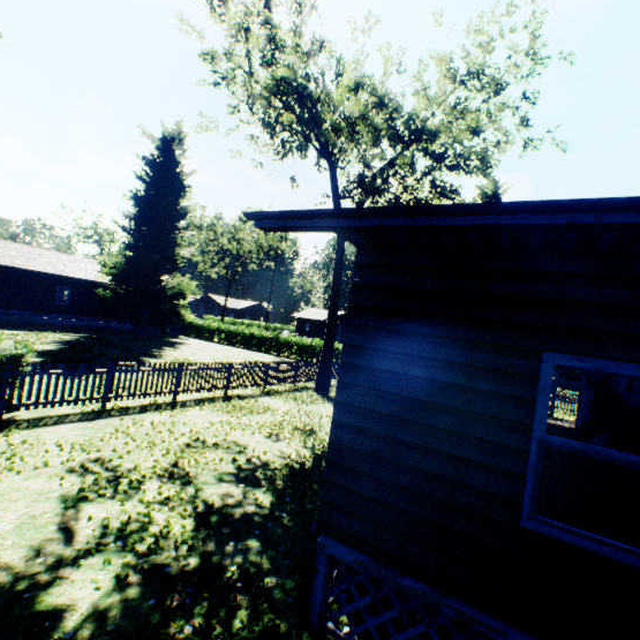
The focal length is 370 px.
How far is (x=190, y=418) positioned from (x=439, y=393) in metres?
9.94

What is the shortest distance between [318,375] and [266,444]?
8.88 metres

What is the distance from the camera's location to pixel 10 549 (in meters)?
5.03

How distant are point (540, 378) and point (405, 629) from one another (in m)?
3.55

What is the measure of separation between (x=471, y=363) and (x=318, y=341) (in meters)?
30.6

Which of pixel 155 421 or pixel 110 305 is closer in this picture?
pixel 155 421

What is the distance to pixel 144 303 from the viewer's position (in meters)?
34.0

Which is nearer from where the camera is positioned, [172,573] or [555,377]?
[172,573]

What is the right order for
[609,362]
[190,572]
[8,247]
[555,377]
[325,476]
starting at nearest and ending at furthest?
1. [609,362]
2. [325,476]
3. [190,572]
4. [555,377]
5. [8,247]

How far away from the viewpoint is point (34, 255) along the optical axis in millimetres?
33146

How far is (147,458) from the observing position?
8403 millimetres

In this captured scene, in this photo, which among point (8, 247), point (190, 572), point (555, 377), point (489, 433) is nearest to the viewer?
point (489, 433)

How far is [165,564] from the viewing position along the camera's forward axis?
5.09m

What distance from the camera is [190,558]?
5.26 metres

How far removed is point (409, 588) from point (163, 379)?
11.6 metres

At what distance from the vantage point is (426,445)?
3.80m

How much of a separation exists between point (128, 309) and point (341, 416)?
108ft

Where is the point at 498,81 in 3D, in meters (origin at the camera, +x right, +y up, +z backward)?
(8.69, 11.56, -17.44)

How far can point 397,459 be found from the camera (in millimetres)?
3949

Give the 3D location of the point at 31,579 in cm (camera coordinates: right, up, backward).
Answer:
(-341, -309, -456)

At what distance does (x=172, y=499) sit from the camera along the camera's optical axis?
6728 millimetres

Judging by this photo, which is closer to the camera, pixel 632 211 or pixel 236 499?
pixel 632 211

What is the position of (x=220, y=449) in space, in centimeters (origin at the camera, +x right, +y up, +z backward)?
(-250, -329, -954)
